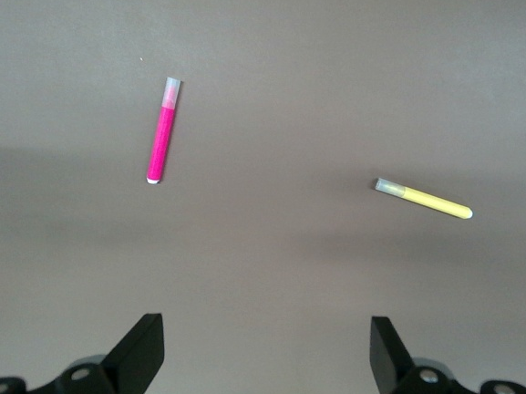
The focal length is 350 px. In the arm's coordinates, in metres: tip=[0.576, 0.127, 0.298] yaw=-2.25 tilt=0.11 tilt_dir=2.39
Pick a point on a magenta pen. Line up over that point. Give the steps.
Magenta pen: at (173, 84)
Spot straight below the gripper: (285, 189)
Offset right in the picture: about -0.132 m
Offset up in the picture: about 0.133 m
Picture right, in the arm's axes = (cos(yaw), sin(yaw)) = (cos(-2.25), sin(-2.25)) = (-0.628, -0.778)
Picture up, in the arm's axes = (-sin(yaw), cos(yaw)) = (0.778, -0.628)
Move = offset right * picture right + offset up * picture up = -0.132 * (-0.628, -0.778) + 0.133 * (0.778, -0.628) = (0.186, 0.019) m
Goal = tip + move = (0.576, 0.127) + (0.186, 0.019) = (0.762, 0.146) m
Length of the move = sqrt(0.186^2 + 0.019^2) = 0.187 m
Lined up already (within 0.02 m)? 0.187 >= 0.02, so no
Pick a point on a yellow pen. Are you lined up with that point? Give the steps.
Yellow pen: at (384, 185)
Spot straight below the gripper: (285, 189)
Offset right in the picture: about 0.128 m
Offset up in the picture: about 0.004 m
Picture right, in the arm's axes = (cos(yaw), sin(yaw)) = (cos(-2.25), sin(-2.25)) = (-0.628, -0.778)
Picture up, in the arm's axes = (-sin(yaw), cos(yaw)) = (0.778, -0.628)
Move = offset right * picture right + offset up * picture up = 0.128 * (-0.628, -0.778) + 0.004 * (0.778, -0.628) = (-0.077, -0.102) m
Goal = tip + move = (0.576, 0.127) + (-0.077, -0.102) = (0.499, 0.025) m
Length of the move = sqrt((-0.077)^2 + (-0.102)^2) = 0.128 m
Lined up (within 0.02 m)? 0.128 >= 0.02, so no
